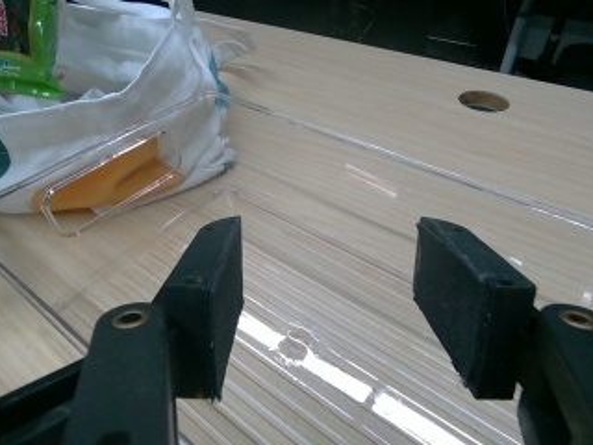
Tell me how far into the scene the spot at (47, 169) sits, measured from the camera.
24.0 cm
Please report the distance between the lens and the spot at (214, 97).
29.5 cm
the depth at the spot at (423, 408)?
18.2 cm
What depth would a depth sensor at the camera report for the spot at (523, 310)?
7.2 cm
Estimate depth: the spot at (175, 299).
7.2 cm
